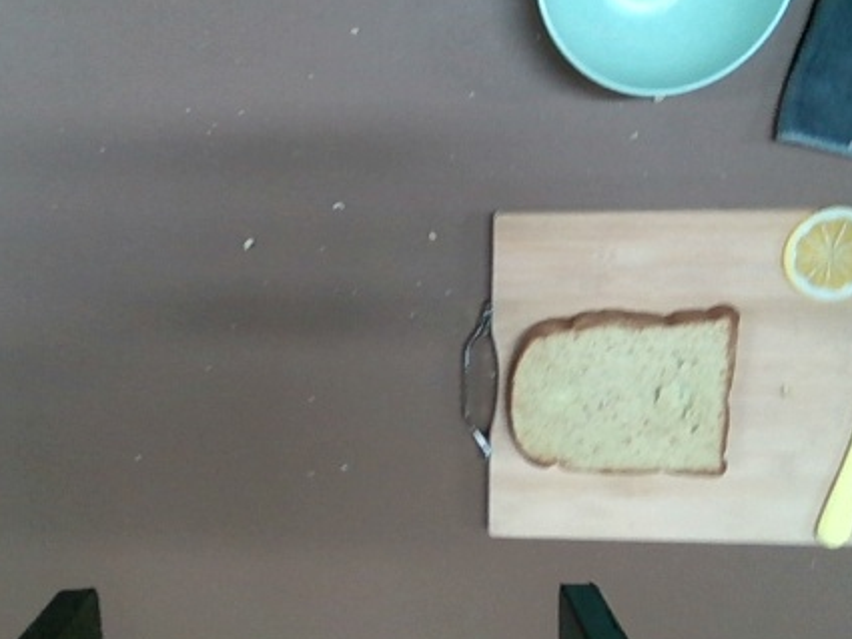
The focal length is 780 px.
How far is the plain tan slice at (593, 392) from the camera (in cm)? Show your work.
True size ≈ 14.1 cm
Edges: (510, 392), (728, 392)
Size in the image = 728 - 510 = 218 px
Depth = focal length × true size / size in the image = 780 × 14.1 / 218 = 50.4 cm
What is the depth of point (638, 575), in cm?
57.7
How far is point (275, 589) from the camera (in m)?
0.61
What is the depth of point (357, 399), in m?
0.55
